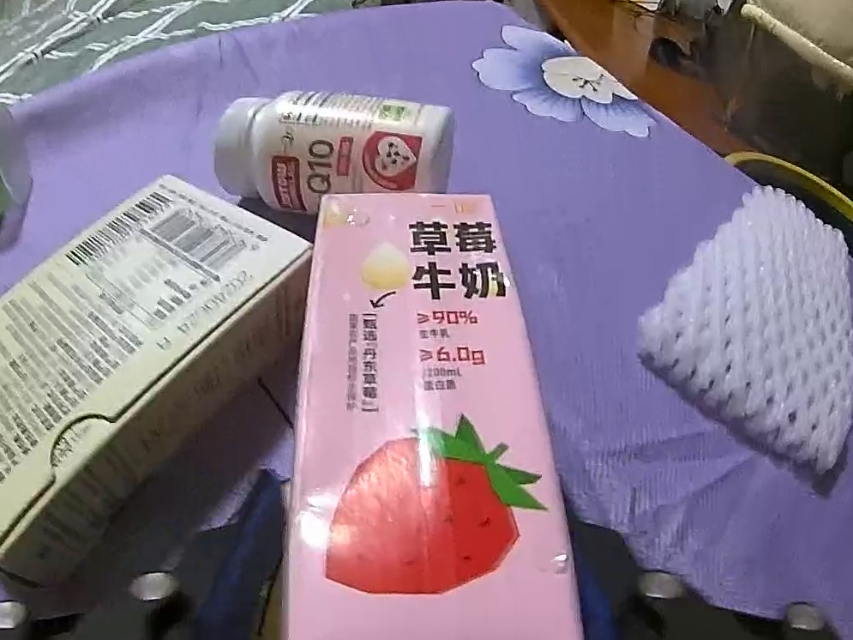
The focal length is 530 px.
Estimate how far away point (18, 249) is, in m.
0.187
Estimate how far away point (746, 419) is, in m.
0.146
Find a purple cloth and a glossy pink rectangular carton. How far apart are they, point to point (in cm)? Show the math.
Purple cloth: at (619, 237), depth ≈ 20.2 cm
Glossy pink rectangular carton: at (426, 425), depth ≈ 10.0 cm
Gap across the image ≈ 10.7 cm
Depth gap = 20.2 − 10.0 = 10.2 cm
Total distance = √(gap across the image² + depth gap²) = √(10.7² + 10.2²) = 14.8 cm
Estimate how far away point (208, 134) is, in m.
0.240
